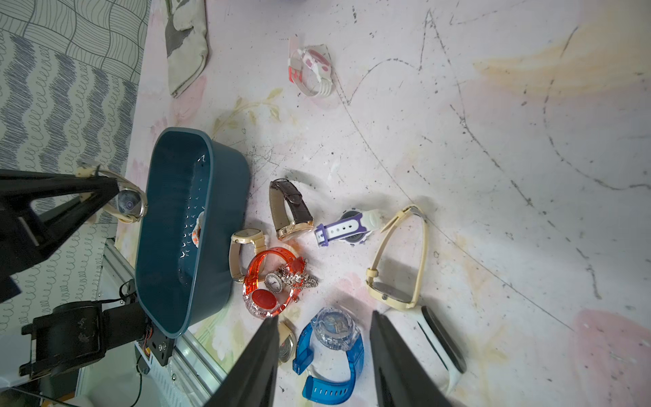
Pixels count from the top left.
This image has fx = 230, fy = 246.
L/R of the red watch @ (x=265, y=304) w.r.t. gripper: Left.
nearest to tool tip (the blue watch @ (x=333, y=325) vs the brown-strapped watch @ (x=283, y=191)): The blue watch.
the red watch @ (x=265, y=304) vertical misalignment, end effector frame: Down: 0.122 m.
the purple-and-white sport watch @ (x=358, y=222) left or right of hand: Right.
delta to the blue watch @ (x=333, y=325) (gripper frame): Right: 0.009 m, down: 0.100 m and forward: 0.074 m.
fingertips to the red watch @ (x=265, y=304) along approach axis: 0.114 m.
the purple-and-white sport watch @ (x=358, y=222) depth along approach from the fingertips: 0.101 m.
